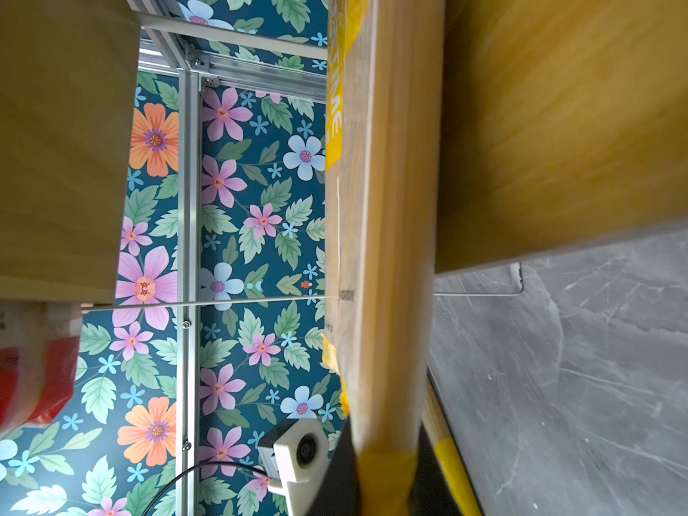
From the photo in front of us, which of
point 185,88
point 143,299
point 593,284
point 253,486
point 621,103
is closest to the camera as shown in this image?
point 621,103

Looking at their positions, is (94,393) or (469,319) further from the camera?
(94,393)

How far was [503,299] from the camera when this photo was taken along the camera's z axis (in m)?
0.282

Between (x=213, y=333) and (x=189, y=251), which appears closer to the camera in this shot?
(x=189, y=251)

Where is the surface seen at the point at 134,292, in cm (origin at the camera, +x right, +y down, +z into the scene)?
(-37.4, 5.7, 58.1)

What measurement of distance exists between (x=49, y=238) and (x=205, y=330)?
487 mm

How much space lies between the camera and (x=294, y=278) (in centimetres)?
63.7

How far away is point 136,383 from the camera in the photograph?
23.28 inches

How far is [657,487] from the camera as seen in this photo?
0.157m

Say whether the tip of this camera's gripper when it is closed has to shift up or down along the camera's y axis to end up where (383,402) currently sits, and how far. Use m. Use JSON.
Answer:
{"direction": "up", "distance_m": 0.020}

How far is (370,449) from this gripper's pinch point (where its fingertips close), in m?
0.036

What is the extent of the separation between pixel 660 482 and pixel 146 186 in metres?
0.733

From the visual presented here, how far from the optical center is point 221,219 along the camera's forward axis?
60.2 cm

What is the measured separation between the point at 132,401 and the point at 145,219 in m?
0.314

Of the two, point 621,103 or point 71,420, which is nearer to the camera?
point 621,103

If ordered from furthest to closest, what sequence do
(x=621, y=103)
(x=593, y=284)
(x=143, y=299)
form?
(x=143, y=299) → (x=593, y=284) → (x=621, y=103)

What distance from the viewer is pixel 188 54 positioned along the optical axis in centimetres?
51.9

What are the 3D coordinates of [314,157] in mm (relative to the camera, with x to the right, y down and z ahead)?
(-57, -204, 630)

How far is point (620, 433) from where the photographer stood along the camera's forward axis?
6.94 inches

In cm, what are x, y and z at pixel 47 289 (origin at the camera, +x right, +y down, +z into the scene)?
(-13.8, 1.4, 15.8)

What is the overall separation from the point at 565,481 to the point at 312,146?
0.619 m

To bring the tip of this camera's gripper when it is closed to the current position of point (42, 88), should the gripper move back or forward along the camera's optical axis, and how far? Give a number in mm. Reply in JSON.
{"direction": "forward", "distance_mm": 61}

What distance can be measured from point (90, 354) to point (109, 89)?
53.7 cm

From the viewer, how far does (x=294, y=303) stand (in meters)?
0.640

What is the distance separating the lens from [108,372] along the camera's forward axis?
58.2 cm

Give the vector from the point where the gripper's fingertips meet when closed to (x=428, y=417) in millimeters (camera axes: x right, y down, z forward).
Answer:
(109, 161, 302)

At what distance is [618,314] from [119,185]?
35.1 centimetres
